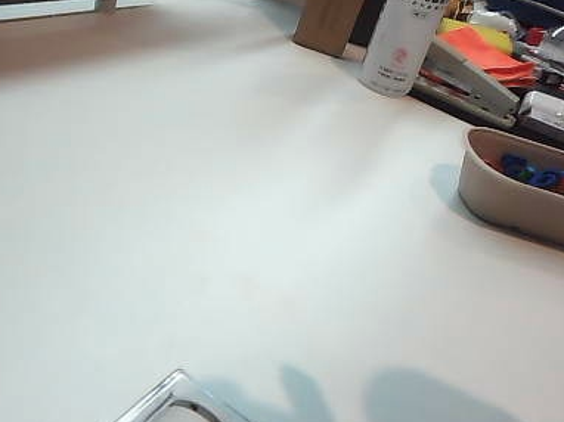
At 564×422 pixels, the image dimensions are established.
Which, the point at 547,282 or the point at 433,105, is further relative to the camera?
the point at 433,105

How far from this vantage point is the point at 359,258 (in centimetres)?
48.1

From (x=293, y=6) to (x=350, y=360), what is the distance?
0.743 meters

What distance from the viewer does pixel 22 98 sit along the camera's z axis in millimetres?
522

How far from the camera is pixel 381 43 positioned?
777mm

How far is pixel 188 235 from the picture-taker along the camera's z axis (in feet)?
1.439

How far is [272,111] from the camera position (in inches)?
25.79

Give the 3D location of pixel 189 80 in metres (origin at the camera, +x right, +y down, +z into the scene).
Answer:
(-0.091, -0.130, 0.656)

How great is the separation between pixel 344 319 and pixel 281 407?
0.092 m

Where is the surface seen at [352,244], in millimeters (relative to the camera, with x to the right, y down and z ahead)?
(51, 24, 495)

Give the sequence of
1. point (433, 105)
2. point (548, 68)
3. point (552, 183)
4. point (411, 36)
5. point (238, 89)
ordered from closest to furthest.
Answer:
point (552, 183), point (238, 89), point (411, 36), point (433, 105), point (548, 68)

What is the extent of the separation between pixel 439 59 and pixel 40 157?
0.531 m

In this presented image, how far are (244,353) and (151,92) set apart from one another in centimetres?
31.9

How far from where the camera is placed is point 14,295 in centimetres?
34.4

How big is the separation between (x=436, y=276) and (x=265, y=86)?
0.306 m

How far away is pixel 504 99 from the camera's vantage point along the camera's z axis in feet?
2.650

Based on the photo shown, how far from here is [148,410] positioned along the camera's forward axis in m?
0.260

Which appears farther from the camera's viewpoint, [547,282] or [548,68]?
[548,68]

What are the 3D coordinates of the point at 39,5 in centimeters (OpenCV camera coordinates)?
(-25.8, -22.0, 69.3)

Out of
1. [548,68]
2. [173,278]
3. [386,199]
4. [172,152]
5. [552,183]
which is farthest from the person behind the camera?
[548,68]

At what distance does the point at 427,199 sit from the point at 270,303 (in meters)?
0.241

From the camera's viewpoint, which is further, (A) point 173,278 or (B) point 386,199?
(B) point 386,199

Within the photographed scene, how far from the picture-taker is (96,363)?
326 mm
